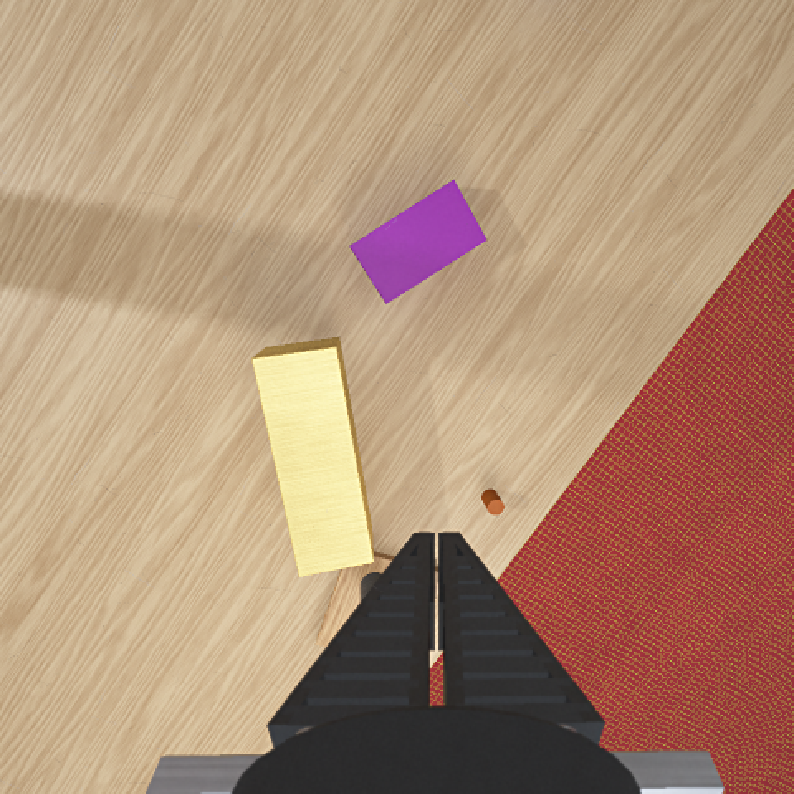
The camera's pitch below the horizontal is 76°.
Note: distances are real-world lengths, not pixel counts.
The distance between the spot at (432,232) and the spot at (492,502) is 25 centimetres.
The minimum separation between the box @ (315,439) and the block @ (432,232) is 5 centimetres.
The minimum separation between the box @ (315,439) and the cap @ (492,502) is 11 centimetres.
